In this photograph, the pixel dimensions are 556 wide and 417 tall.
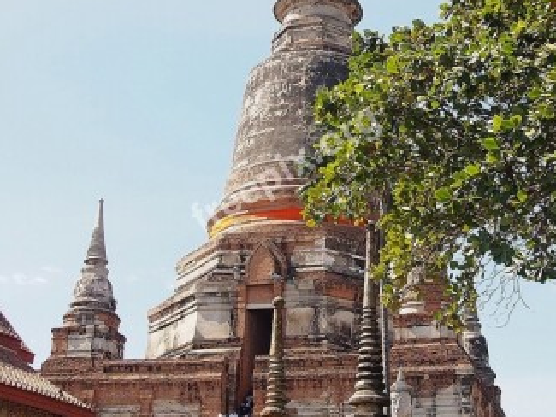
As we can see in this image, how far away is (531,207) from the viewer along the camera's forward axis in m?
10.0

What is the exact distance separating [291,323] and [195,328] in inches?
106

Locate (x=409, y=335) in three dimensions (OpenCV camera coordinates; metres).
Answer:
(3.29, 3.17, 28.96)

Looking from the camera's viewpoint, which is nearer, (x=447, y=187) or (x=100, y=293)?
(x=447, y=187)

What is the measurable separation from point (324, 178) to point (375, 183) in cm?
60

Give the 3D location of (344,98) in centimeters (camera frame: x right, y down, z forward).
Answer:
(63, -103, 1090)

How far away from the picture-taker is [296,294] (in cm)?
3096

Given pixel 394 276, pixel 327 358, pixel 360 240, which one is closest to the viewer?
pixel 394 276

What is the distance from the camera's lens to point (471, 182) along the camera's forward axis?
977 centimetres

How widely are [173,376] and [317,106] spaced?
718 inches

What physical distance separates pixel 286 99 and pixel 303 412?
420 inches

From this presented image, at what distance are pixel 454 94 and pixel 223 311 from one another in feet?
72.1

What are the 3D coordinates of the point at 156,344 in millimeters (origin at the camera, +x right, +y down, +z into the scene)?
(-3510, 3945, 33996)

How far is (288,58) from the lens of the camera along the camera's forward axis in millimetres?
35047

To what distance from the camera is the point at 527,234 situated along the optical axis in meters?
10.2

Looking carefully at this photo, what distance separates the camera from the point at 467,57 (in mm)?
10007

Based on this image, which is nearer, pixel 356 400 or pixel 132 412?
pixel 356 400

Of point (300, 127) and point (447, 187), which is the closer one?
point (447, 187)

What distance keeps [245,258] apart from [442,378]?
23.6 ft

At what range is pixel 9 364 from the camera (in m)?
19.9

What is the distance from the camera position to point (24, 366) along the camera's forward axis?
21.1m

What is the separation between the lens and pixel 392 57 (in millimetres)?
10540

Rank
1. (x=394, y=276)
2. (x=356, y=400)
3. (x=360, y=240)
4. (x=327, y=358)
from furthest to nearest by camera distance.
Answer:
(x=360, y=240), (x=327, y=358), (x=356, y=400), (x=394, y=276)
